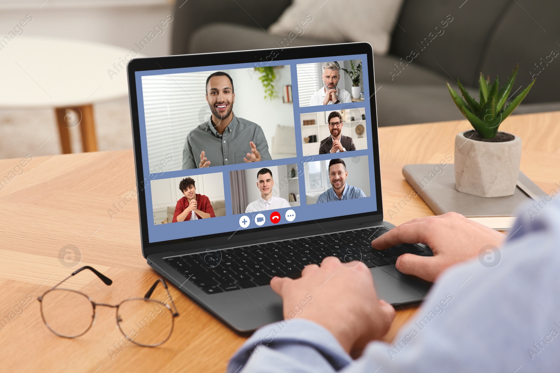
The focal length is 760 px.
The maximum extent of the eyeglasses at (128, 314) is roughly 5.0 inches.
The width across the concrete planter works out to 3.2 inches.
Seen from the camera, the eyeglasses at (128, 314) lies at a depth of 28.3 inches.
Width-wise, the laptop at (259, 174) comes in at 12.2 inches.
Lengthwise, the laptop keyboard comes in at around 10.4 inches.
